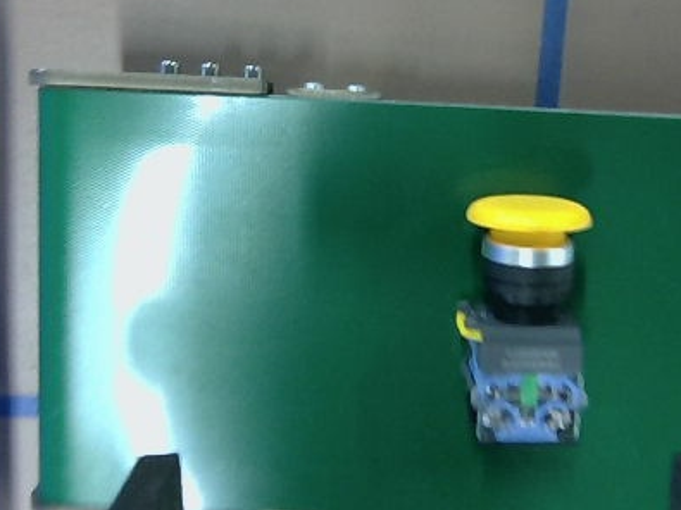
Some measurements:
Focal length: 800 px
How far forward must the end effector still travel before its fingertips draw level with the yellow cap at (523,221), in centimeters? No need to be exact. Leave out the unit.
11
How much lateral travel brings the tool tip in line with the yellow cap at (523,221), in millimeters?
right: 39
